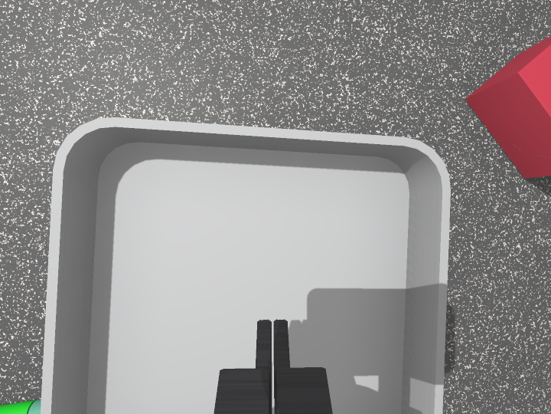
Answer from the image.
the spot at (179, 169) depth value: 16 centimetres.
the tray at (240, 254) camera distance: 17 centimetres.
distance from the tray at (240, 254) to the spot at (360, 18): 16 centimetres.
the spot at (360, 18) distance to camera: 18 centimetres.
the spot at (549, 308) distance from viewpoint: 19 centimetres.
